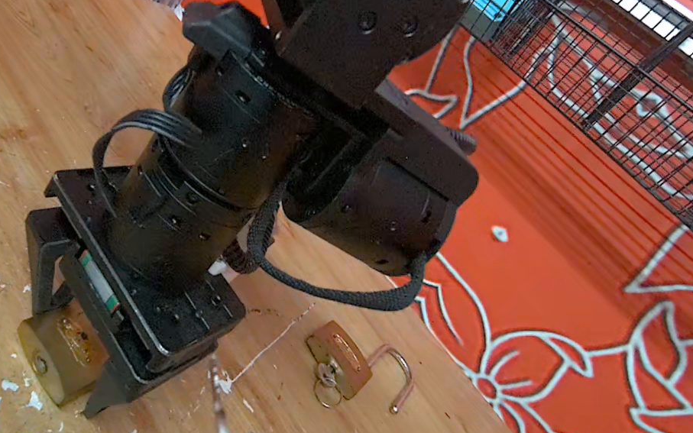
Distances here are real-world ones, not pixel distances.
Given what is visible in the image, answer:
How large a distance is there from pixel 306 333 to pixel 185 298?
0.843 feet

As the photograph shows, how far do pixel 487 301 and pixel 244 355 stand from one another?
375 mm

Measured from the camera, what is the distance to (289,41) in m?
0.159

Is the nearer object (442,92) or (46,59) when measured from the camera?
(46,59)

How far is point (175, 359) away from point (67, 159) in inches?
10.05

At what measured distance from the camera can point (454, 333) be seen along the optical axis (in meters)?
0.706

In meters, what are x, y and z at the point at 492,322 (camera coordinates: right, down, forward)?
(0.165, 0.116, 0.689)

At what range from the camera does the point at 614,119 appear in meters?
0.617

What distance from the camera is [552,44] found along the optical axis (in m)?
0.638

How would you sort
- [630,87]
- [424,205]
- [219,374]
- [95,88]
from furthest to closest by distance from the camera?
[630,87], [95,88], [219,374], [424,205]

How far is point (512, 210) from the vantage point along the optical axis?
673 mm

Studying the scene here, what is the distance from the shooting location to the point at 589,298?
64.9 centimetres

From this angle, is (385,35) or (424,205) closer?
(385,35)

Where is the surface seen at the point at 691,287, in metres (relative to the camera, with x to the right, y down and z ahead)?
(0.331, 0.061, 0.615)

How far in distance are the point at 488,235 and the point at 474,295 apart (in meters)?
0.071

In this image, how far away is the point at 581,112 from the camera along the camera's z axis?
630mm

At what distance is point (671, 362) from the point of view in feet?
2.054
